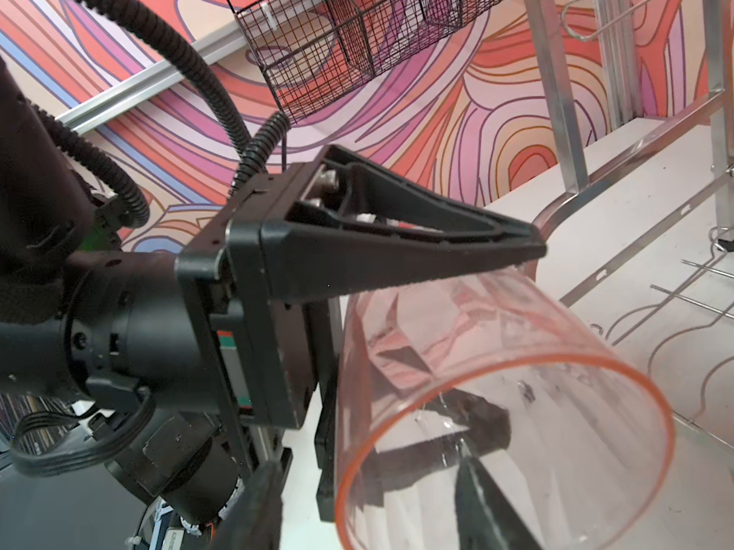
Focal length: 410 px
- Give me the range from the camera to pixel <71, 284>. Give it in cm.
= 14.2
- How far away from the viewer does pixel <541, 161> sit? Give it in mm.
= 723
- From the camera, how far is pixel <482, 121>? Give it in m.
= 0.668
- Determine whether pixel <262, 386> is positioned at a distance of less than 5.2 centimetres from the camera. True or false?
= False.
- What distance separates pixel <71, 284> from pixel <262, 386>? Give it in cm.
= 8.2
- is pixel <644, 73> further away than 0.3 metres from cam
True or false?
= True.
